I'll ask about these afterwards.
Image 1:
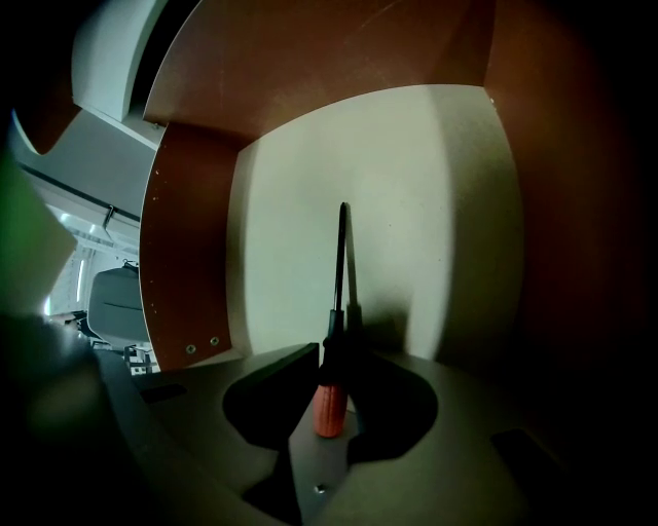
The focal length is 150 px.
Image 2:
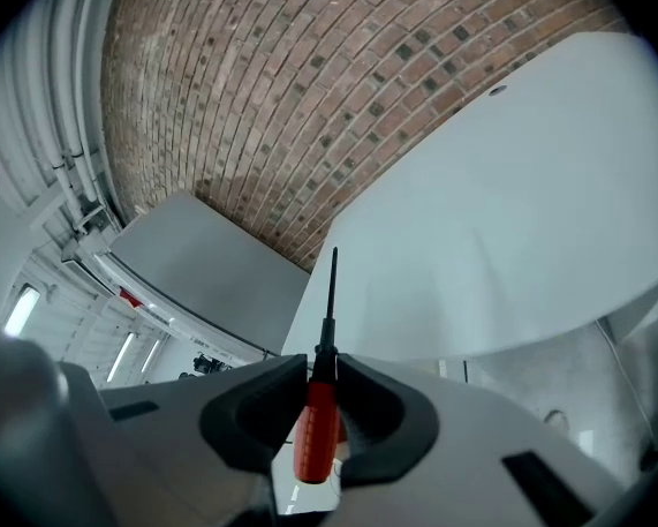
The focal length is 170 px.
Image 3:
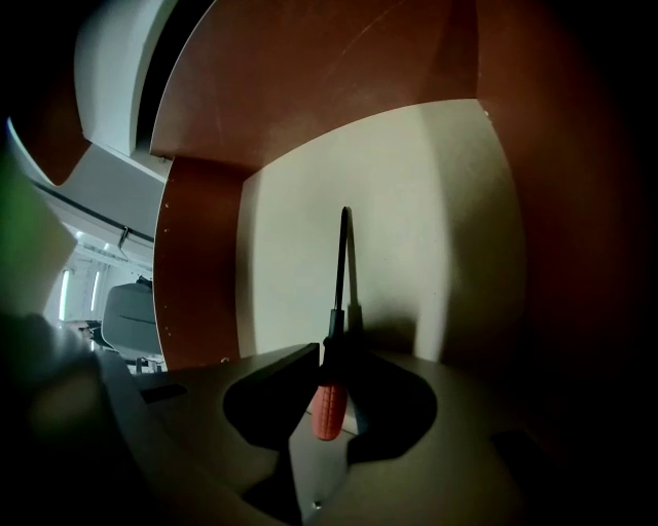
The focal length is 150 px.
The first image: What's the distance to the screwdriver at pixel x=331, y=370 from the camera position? 0.094 m
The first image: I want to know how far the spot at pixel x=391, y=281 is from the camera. 0.086 m
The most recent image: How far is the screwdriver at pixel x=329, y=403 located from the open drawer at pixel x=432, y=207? 0.143 m
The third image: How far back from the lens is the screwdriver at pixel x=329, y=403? 0.088 m
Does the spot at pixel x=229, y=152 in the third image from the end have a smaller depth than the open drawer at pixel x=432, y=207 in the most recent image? no
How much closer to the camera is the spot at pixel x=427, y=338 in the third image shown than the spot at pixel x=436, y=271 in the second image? 0.131 m
